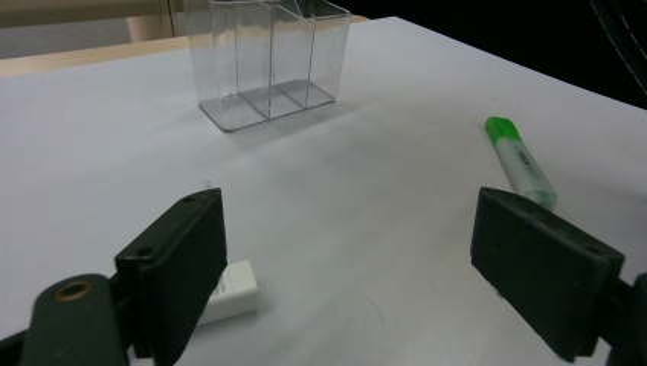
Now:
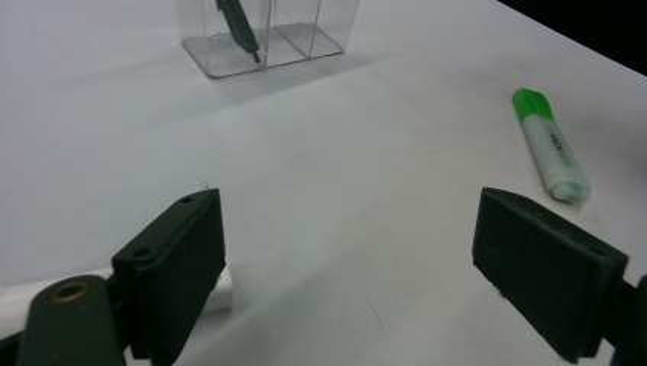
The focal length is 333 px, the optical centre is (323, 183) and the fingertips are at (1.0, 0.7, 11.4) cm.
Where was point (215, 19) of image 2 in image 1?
[227, 83]
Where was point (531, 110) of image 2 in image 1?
[501, 134]
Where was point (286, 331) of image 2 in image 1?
[302, 327]
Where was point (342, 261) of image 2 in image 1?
[346, 268]
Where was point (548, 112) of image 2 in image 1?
[515, 134]
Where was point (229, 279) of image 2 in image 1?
[251, 285]
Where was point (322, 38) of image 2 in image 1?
[316, 91]
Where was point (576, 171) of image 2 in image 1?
[542, 181]
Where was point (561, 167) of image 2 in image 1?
[530, 179]
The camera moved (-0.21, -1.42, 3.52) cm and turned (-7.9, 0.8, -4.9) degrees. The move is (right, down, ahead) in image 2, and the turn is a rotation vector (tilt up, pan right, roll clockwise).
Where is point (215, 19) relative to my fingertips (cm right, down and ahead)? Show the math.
In image 1: (227, 83)
Lens distortion: small
With the camera's turn undone = (227, 83) rotated by (7.9, -0.8, 4.9) degrees = (228, 21)
Disparity in x = 228 - 215 = 13 px
Pixels from centre = 228 - 323 = -95 px
Depth = (focal length × move right - pixels from centre × move ahead) / disparity = (333 × (-0.21) - (-95) × 3.52) / 13 = (-69.93 - (-334.4)) / 13 = 264.47 / 13 = 20.3 cm
Right of the camera = (x - centre x) × depth / focal length = (215 - 323) × 20.3 / 333 = -6.6 cm
Down from the camera = (y - centre y) × depth / focal length = (19 - 183) × 20.3 / 333 = -10.0 cm
Offset = (right, down, depth) - fingertips = (-6.6, -10.0, 20.3) - (1.0, 0.7, 11.4) = (-7.6, -10.7, 8.9) cm
Between the fingers? no
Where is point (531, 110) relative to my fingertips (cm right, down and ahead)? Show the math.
In image 1: (501, 134)
Lens distortion: small
With the camera's turn undone = (501, 134) rotated by (7.9, -0.8, 4.9) degrees = (505, 102)
Disparity in x = 505 - 531 = -26 px
Pixels from centre = 505 - 323 = 182 px
Depth = (focal length × move right - pixels from centre × move ahead) / disparity = (333 × (-0.21) - 182 × 3.52) / (-26) = (-69.93 - 640.64) / (-26) = -710.57 / (-26) = 27.3 cm
Right of the camera ≈ 17.3 cm
Down from the camera ≈ -6.1 cm
Offset = (right, down, depth) - fingertips = (17.3, -6.1, 27.3) - (1.0, 0.7, 11.4) = (16.3, -6.8, 15.9) cm
Between the fingers? no
